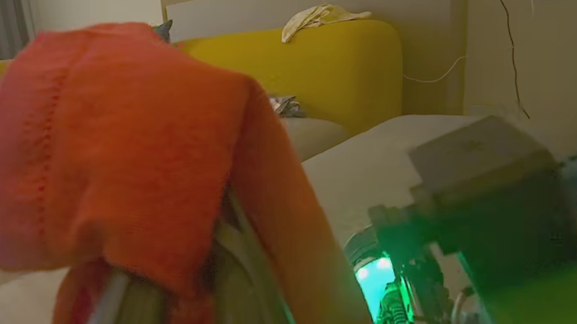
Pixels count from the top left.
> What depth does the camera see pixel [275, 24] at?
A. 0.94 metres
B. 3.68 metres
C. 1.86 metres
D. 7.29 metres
C.
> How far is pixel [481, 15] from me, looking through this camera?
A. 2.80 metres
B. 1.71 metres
B.
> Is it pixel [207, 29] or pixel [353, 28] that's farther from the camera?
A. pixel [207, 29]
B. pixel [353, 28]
A.
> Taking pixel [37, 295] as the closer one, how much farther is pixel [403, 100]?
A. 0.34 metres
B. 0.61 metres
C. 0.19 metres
B.
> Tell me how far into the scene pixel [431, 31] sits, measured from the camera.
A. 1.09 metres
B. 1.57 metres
B.
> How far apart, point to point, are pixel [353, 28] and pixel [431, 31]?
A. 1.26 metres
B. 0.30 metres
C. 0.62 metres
B.
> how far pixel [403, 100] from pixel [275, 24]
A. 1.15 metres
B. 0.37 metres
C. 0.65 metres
C.
